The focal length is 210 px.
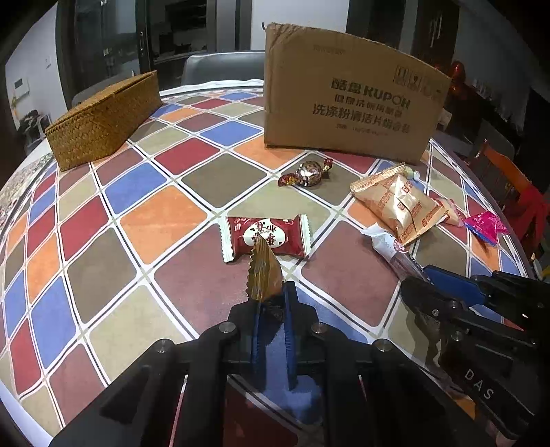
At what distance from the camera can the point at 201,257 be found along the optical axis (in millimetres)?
143

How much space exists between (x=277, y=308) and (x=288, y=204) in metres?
0.09

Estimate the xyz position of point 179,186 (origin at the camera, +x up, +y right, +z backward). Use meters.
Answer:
(0.046, -0.091, -0.189)

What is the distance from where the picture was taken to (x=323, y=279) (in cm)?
13.7

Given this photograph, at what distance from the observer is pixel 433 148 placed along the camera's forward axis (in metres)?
0.32

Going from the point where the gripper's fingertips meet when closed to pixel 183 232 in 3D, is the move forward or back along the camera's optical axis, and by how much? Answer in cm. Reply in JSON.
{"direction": "forward", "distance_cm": 2.5}

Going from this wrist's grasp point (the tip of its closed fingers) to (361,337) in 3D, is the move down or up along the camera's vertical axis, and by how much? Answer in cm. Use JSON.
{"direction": "down", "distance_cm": 3.0}

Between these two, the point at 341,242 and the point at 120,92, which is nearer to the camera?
the point at 341,242

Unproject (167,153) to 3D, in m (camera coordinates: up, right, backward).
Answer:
(0.102, -0.132, -0.231)

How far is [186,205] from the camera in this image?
17.3cm

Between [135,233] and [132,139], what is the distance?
0.739ft

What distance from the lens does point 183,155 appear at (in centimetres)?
22.5

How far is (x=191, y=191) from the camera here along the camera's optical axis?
18.5 centimetres

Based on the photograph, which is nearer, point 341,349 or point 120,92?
point 341,349

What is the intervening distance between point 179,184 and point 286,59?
0.16 metres

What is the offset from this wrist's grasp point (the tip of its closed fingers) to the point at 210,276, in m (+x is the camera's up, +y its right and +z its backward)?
(0.006, -0.041, -0.004)

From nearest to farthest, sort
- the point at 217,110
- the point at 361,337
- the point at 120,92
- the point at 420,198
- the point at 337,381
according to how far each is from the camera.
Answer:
1. the point at 337,381
2. the point at 361,337
3. the point at 420,198
4. the point at 120,92
5. the point at 217,110

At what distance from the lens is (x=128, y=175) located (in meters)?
0.20

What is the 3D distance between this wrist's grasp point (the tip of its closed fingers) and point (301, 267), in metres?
0.03

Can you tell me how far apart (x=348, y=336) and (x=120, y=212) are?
21.8cm

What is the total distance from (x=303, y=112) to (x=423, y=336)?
0.767 ft

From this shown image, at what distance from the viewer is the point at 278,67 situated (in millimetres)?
157

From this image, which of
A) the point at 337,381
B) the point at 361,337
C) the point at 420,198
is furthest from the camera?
the point at 420,198

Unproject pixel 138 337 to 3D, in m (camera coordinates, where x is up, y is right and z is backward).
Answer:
(-0.066, -0.085, -0.102)

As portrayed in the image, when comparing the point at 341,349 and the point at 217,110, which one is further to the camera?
the point at 217,110

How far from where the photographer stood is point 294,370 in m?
0.06

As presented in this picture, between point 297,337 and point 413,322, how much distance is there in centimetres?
10.3
